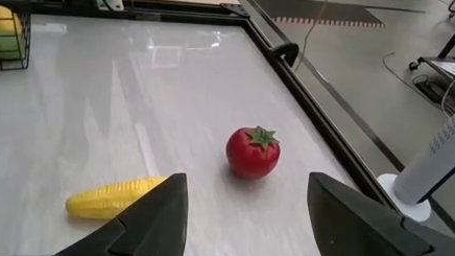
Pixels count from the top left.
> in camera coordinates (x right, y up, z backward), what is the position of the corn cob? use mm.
(-108, -70, -354)
